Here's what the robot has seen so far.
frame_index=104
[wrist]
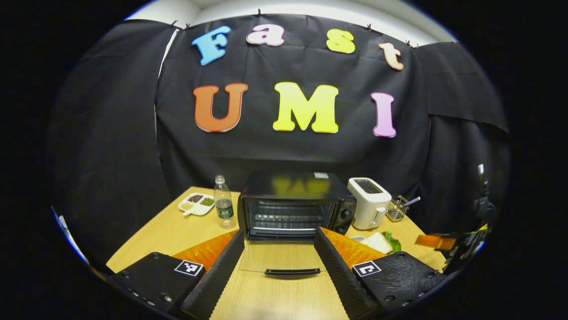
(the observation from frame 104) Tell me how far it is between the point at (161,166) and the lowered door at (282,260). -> 33.9 in
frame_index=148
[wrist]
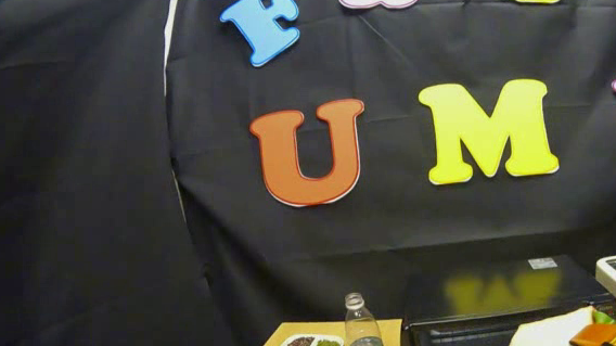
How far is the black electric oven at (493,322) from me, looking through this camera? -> 14.6 in
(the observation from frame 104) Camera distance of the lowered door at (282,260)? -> 14.6 in
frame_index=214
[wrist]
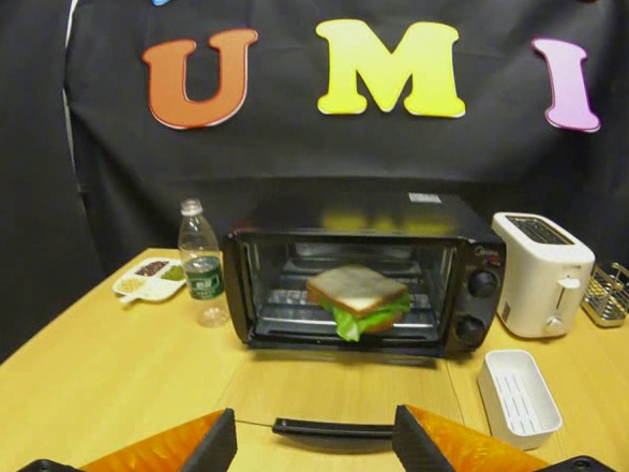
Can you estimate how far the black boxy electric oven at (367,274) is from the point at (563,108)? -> 27.9 in
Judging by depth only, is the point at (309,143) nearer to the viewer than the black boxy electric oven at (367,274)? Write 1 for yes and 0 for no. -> 0
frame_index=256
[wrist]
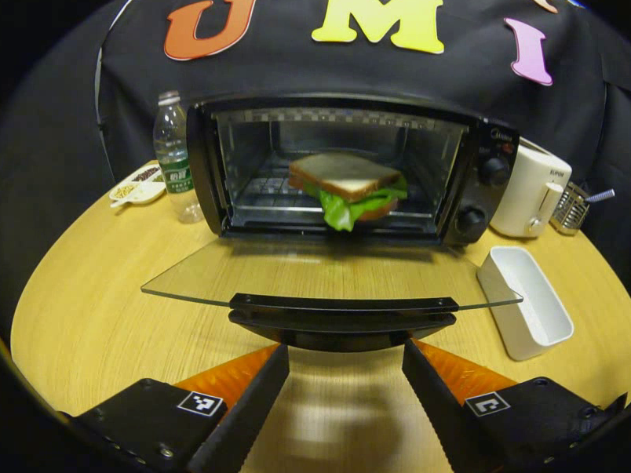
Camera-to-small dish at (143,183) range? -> 17.1 in
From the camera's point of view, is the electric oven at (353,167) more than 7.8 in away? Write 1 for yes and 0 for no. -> 1
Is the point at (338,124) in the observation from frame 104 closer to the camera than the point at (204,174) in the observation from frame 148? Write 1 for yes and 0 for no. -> 1
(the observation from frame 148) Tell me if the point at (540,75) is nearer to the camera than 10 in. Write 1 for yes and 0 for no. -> 0
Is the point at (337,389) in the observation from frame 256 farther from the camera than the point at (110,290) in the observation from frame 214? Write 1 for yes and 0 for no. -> 0
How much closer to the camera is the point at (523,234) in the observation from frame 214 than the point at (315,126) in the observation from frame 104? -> 13.5 in
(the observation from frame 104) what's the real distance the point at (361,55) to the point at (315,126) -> 24.4 in
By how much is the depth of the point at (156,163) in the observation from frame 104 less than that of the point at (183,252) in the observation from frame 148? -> 9.4 in
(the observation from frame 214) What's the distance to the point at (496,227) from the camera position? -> 20.5 in
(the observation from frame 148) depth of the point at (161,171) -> 36.8 in
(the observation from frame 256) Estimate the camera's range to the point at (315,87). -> 20.5 in
